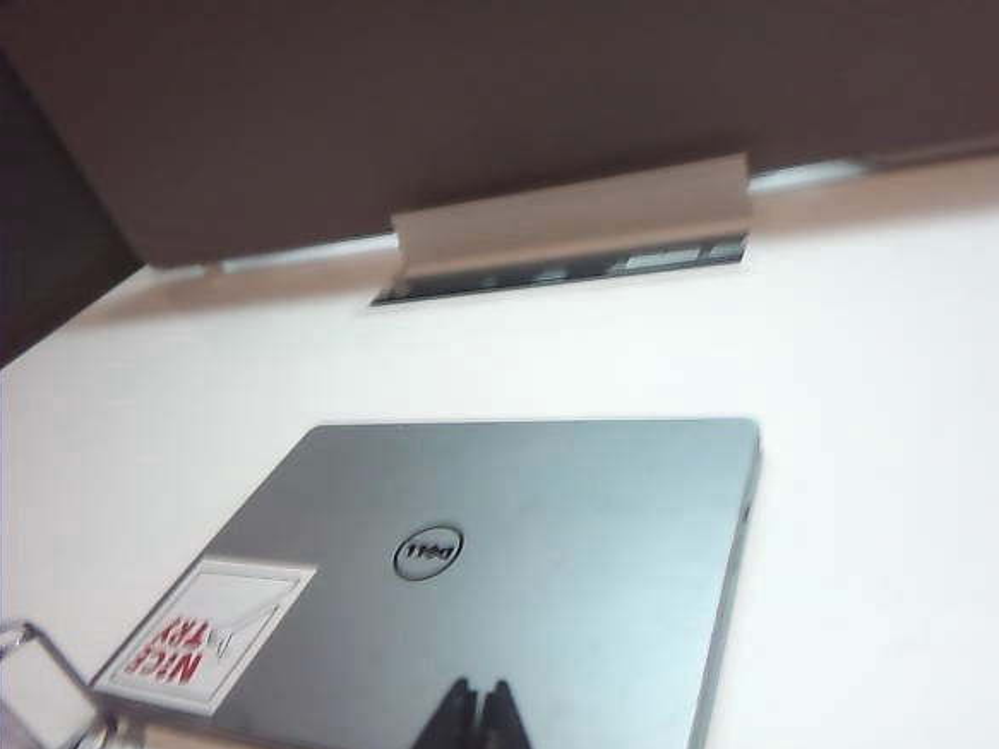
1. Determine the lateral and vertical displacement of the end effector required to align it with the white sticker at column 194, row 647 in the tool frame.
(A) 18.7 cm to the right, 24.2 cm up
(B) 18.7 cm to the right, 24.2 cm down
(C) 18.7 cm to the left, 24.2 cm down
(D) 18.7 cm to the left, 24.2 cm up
C
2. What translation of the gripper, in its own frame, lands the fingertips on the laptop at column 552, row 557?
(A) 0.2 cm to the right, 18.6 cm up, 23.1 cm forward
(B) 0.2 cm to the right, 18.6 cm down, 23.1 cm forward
B
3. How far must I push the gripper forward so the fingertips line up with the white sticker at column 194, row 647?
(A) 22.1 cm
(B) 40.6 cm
A
